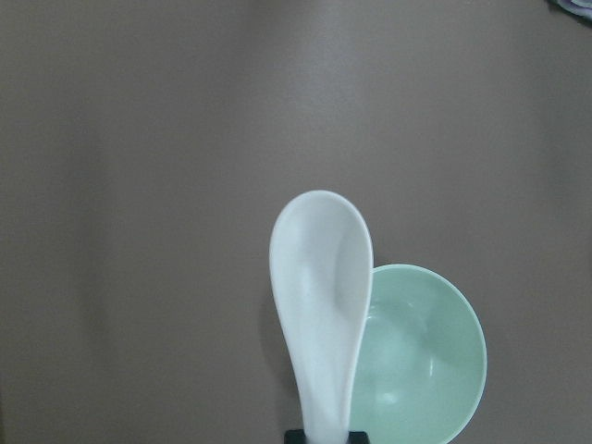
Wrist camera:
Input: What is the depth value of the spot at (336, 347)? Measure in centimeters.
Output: Roughly 16.0 cm.
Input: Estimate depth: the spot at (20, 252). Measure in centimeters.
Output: Roughly 32.2 cm from the viewpoint.
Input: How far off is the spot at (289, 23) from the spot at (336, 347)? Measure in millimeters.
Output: Roughly 346 mm in a straight line.
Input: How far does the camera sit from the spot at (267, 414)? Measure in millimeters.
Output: 335 mm, roughly.
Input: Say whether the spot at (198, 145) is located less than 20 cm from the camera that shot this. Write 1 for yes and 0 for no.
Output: 0
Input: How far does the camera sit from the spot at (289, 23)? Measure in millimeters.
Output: Around 411 mm.
